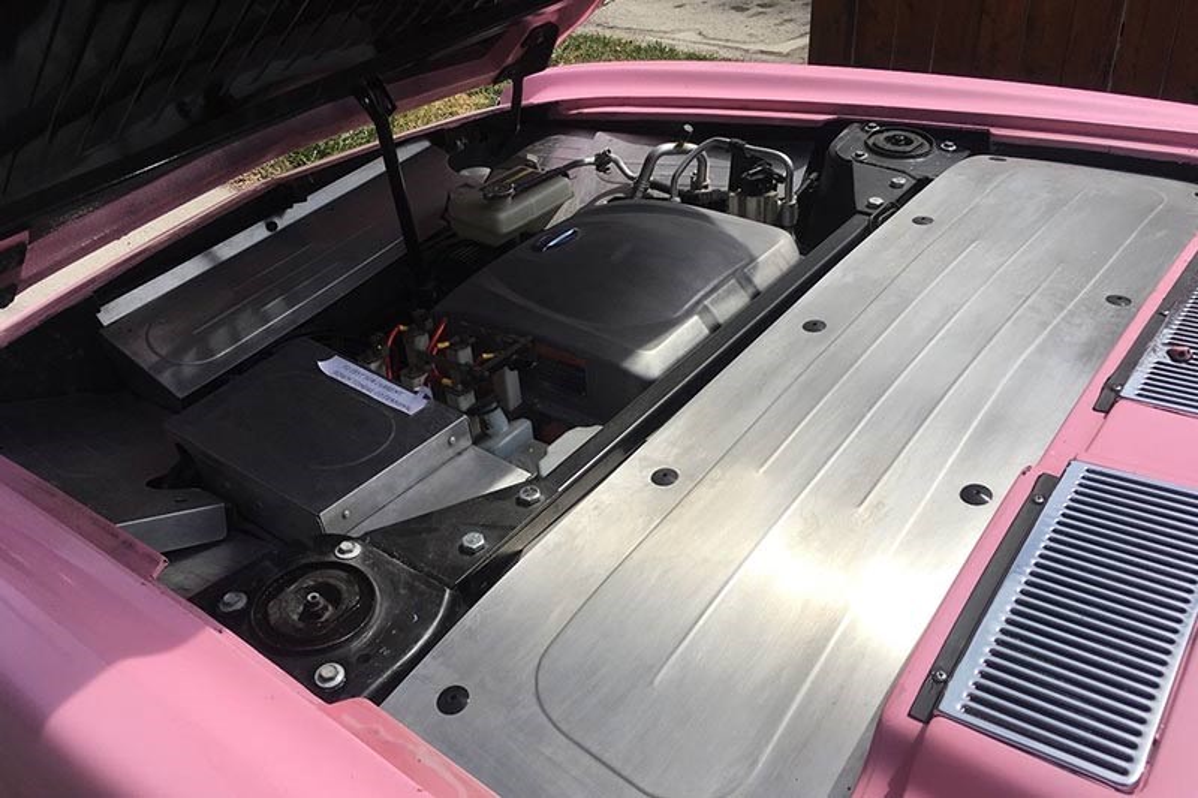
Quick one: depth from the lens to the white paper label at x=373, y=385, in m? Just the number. 2.31
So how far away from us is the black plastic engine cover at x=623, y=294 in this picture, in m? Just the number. 2.44
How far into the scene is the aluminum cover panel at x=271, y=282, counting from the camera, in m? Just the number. 2.67
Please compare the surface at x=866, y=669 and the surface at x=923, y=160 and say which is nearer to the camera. surface at x=866, y=669
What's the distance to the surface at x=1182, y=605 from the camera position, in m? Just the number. 1.81
